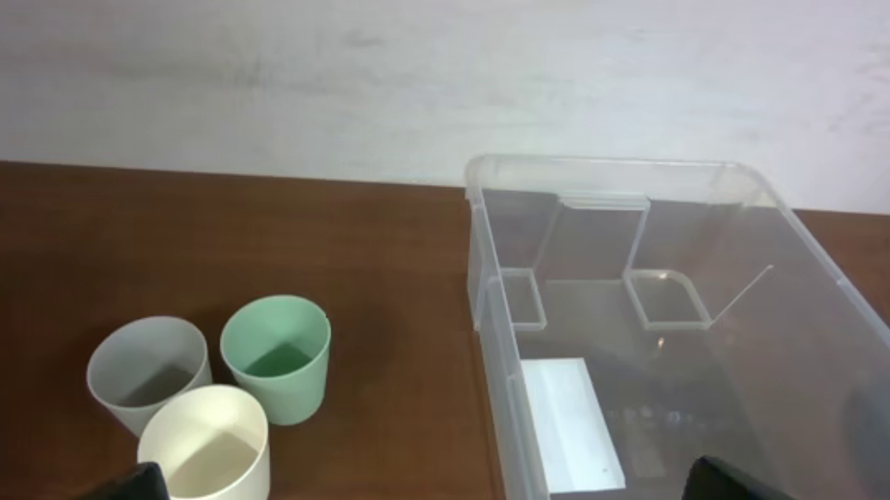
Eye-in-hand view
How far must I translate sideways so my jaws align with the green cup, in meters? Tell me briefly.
Probably 0.122 m left.
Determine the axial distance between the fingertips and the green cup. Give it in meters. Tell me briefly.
0.301 m ahead.
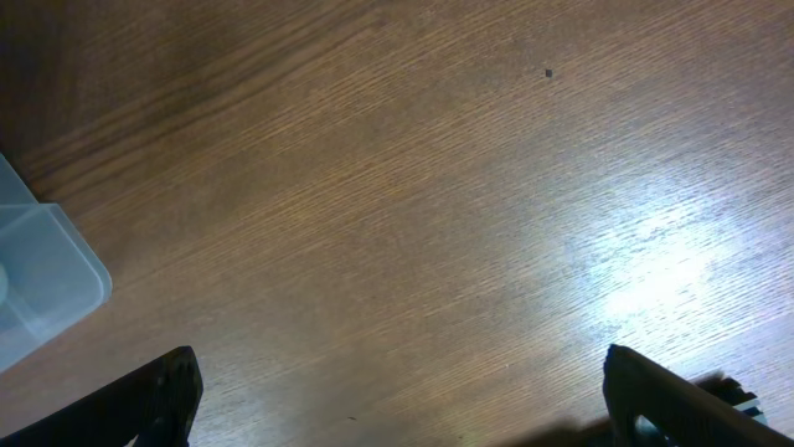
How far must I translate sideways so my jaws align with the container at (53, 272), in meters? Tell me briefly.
Probably 0.238 m left.
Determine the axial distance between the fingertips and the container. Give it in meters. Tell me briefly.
0.165 m ahead.
